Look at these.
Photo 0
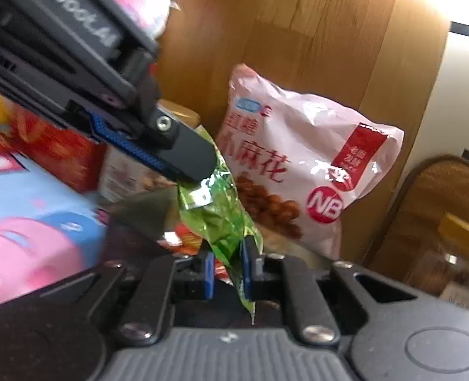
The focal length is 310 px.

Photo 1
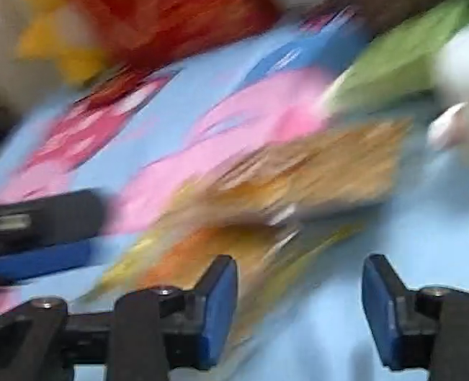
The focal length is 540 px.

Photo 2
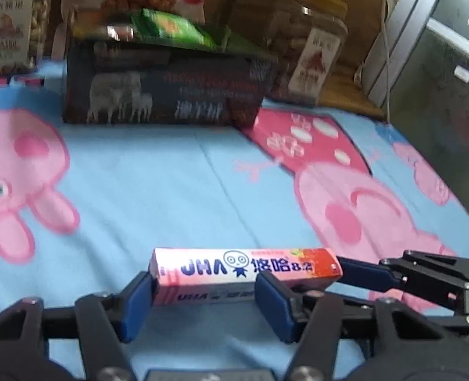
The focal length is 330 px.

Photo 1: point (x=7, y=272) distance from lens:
7.1 inches.
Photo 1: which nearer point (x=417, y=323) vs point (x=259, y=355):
Point (x=417, y=323).
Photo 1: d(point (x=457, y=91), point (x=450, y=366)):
5.1 inches.
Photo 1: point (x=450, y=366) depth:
2.7 inches.
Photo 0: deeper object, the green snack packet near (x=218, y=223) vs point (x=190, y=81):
Point (x=190, y=81).
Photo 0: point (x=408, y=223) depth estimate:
14.4 inches.
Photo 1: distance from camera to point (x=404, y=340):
3.6 inches.
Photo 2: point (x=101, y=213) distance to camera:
7.9 inches.
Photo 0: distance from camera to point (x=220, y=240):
5.5 inches.
